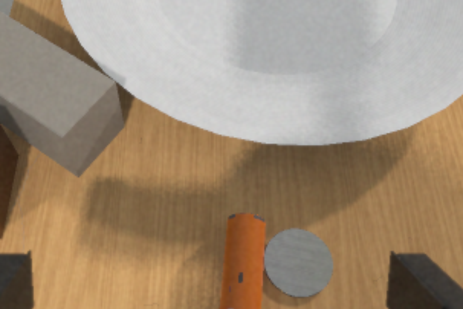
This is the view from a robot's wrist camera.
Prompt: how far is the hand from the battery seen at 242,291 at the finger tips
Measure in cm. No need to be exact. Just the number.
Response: 5

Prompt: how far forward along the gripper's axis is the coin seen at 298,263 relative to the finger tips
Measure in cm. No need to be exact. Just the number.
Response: 6

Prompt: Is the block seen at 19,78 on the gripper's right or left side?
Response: left

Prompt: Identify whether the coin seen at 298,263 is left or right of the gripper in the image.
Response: right

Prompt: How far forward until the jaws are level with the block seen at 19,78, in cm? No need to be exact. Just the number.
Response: 7

